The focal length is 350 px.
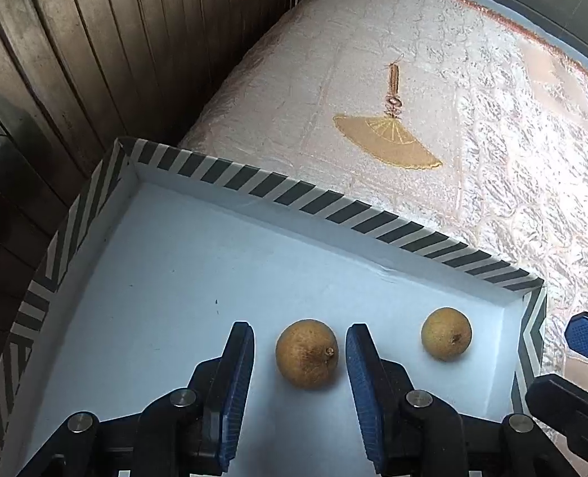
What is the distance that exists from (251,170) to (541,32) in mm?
517

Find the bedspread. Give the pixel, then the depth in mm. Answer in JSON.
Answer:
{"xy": [499, 122], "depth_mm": 239}

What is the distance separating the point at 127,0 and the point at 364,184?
0.601 ft

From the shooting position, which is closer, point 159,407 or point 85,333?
point 159,407

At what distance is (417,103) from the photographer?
0.235m

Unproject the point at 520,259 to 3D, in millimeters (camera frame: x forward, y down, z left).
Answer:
(185, 12, -142)

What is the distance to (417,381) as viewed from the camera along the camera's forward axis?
0.494 feet

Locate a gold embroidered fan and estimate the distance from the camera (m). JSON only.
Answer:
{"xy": [387, 139], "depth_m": 0.216}

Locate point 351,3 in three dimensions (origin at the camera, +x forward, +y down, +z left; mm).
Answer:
(303, -251, -60)

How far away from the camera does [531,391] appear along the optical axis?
91 mm

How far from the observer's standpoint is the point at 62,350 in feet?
0.466

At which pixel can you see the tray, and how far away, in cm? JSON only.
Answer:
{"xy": [415, 228], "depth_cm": 14.9}

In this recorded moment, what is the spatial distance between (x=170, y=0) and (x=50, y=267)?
18.7 cm

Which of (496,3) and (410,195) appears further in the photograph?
(496,3)

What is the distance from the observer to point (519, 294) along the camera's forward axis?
153 mm

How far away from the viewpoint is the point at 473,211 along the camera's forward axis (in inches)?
7.74

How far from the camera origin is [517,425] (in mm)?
60

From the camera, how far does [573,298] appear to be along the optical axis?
17.5 centimetres

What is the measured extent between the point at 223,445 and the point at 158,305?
4.13 inches
